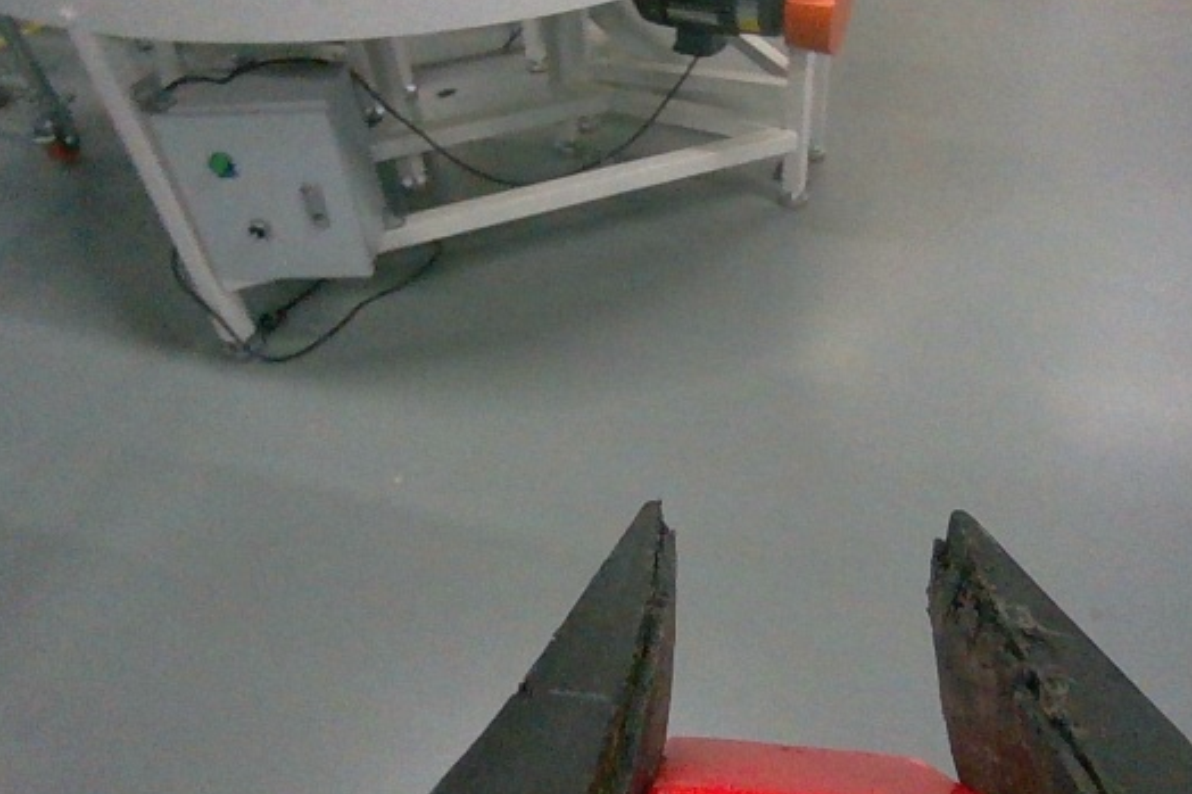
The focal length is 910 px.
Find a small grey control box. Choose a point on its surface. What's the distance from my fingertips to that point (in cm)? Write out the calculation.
Where the fingertips would meet: at (800, 537), depth ~ 10.1 cm
Small grey control box: at (267, 151), depth ~ 134.1 cm
Ahead = object depth - fingertip depth = 134.1 - 10.1 = 124.0 cm
Right of the fingertips ~ -67.7 cm
Down from the fingertips ~ -29.0 cm
Straight-line distance = sqrt(ahead**2 + right**2 + down**2) = sqrt(124.0**2 + (-67.7)**2 + (-29.0)**2) = 144.2 cm
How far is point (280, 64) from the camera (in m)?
1.383
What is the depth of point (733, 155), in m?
1.829
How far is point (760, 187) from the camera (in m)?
1.998
